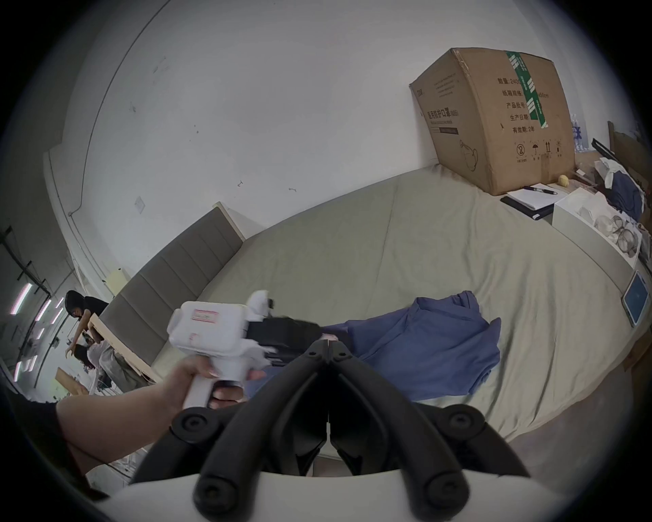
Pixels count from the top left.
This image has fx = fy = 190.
Give an estimate of the distance between the spot at pixel (231, 168) and the spot at pixel (366, 173).
A. 0.462 m B. 0.230 m C. 0.929 m
Answer: C
Quick one: the spot at pixel (371, 247) or the spot at pixel (366, 173), which is farther out from the camera?
A. the spot at pixel (366, 173) B. the spot at pixel (371, 247)
Answer: A
Which is nearer in depth, the spot at pixel (360, 219) or the spot at pixel (231, 168)?
A. the spot at pixel (231, 168) B. the spot at pixel (360, 219)
Answer: B
Has the spot at pixel (288, 314) got more than 0.2 m of space between it and the camera?
A. Yes B. No
Answer: A
